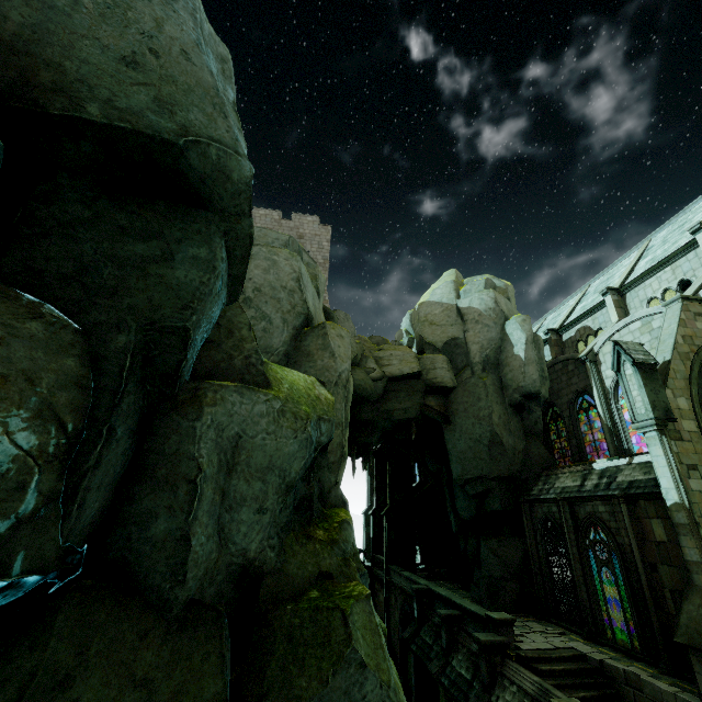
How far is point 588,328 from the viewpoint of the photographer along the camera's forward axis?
2628 cm

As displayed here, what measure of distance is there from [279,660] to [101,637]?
2.12 m

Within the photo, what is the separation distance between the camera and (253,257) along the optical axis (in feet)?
38.2

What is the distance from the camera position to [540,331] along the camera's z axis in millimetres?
35375

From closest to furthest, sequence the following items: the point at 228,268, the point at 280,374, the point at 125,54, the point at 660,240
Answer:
the point at 125,54
the point at 228,268
the point at 280,374
the point at 660,240

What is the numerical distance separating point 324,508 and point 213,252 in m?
5.82

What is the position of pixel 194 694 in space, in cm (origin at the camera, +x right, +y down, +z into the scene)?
(-163, 358, 365)

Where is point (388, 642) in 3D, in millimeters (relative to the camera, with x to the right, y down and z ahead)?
(3022, 23257, 28031)

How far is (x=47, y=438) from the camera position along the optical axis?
338 cm

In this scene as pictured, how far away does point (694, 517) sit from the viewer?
452 inches

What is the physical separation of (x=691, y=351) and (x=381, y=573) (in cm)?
2936

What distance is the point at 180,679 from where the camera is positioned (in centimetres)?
367

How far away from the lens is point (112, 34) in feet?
13.6

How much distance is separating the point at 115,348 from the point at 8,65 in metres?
3.05

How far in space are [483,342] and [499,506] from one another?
10.2 meters

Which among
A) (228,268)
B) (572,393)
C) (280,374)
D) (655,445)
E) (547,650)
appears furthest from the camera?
(572,393)

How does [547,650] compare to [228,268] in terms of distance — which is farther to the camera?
[547,650]

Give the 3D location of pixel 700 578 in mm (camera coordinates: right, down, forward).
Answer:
(10964, 7143, 11016)

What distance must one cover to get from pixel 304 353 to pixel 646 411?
12912mm

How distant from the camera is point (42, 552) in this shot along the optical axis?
11.1 ft

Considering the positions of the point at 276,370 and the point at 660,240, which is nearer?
the point at 276,370

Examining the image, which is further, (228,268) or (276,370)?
(276,370)

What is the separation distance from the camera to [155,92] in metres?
4.35
